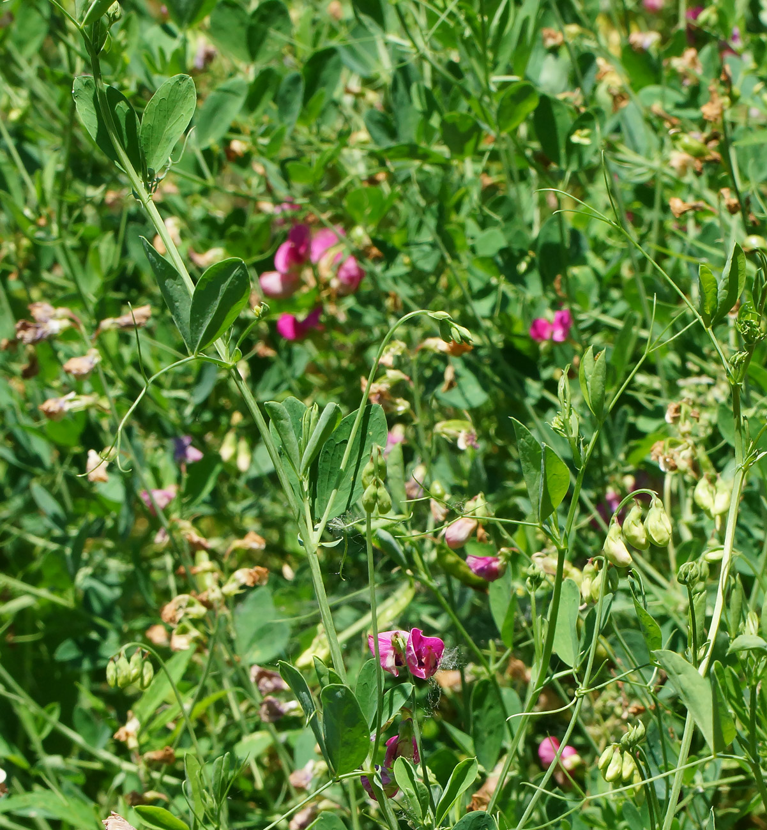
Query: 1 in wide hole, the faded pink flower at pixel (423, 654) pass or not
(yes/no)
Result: Yes.
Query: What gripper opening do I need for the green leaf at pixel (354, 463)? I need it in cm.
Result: ~1.2 cm.
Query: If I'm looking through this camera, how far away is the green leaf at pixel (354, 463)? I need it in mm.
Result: ~347 mm.
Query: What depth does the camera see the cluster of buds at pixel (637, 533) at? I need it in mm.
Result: ~335 mm.
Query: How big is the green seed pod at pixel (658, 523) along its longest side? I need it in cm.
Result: ~1.3 cm.
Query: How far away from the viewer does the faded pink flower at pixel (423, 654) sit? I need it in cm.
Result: ~35.4 cm.
